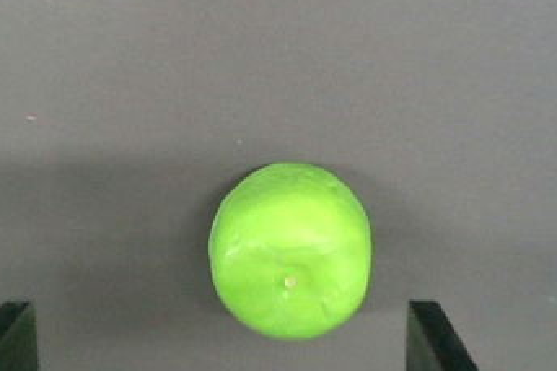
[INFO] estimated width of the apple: 72 millimetres
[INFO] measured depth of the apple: 263 millimetres
